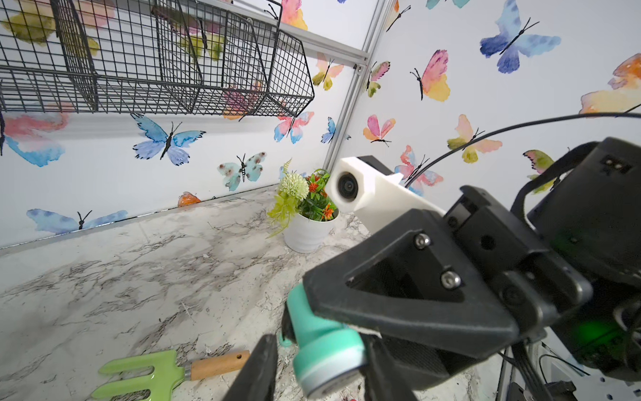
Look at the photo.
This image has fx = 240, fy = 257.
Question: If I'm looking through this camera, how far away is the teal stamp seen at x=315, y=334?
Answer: ~8.3 centimetres

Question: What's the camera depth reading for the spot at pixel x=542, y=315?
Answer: ~8.5 centimetres

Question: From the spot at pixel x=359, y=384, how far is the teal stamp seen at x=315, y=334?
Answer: ~41.1 centimetres

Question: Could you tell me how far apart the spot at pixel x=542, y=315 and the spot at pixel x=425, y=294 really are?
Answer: ~3.8 centimetres

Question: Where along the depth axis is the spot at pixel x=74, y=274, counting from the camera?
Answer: ~38.8 centimetres

